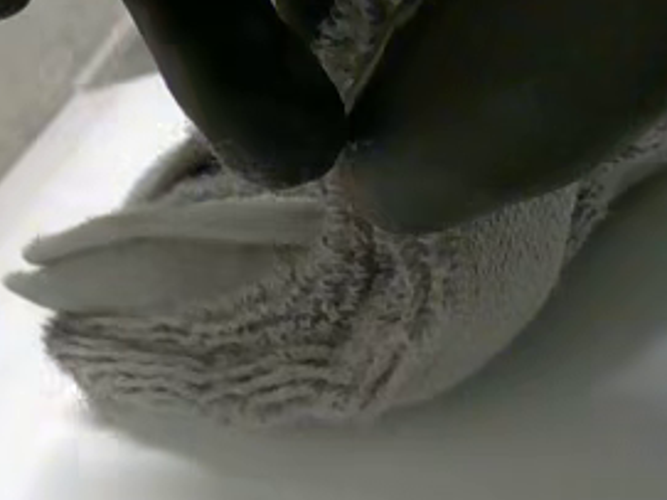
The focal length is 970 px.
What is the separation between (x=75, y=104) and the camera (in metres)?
0.748

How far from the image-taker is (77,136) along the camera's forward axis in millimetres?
642

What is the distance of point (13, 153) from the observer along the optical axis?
734mm

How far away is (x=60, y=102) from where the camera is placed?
77.3 centimetres
